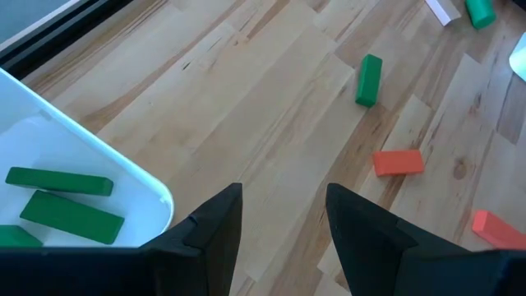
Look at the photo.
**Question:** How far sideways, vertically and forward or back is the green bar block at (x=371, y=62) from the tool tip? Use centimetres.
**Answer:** Right: 13.8 centimetres, up: 4.4 centimetres, forward: 29.2 centimetres

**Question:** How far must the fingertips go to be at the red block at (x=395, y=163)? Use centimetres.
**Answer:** Approx. 26.5 centimetres

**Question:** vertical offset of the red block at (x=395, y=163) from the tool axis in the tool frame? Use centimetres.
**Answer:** Down: 7.1 centimetres

